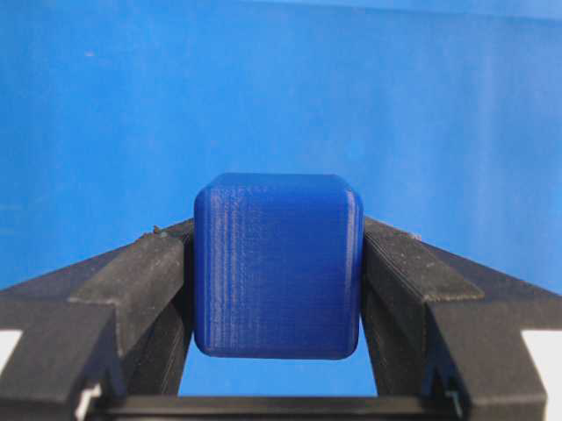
### Locate a blue block and estimate the distance from the camera (centimeters).
(278, 266), 12.7 cm

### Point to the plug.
No plug in view, so I can't say.

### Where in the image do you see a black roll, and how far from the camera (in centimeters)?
I can't see the black roll here.

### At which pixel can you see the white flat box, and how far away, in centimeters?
This photo doesn't show any white flat box.

